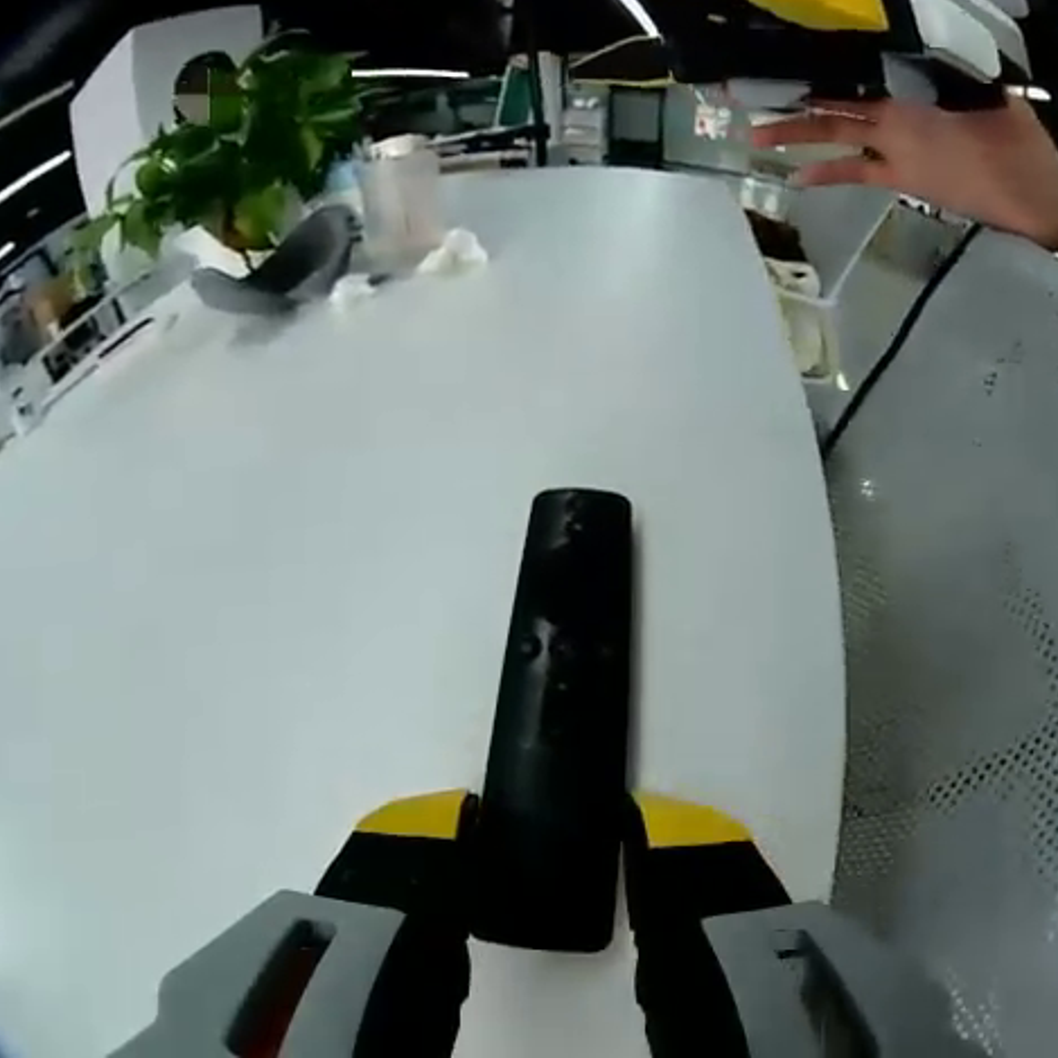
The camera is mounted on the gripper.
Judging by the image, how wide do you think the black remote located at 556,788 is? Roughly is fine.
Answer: 3 centimetres
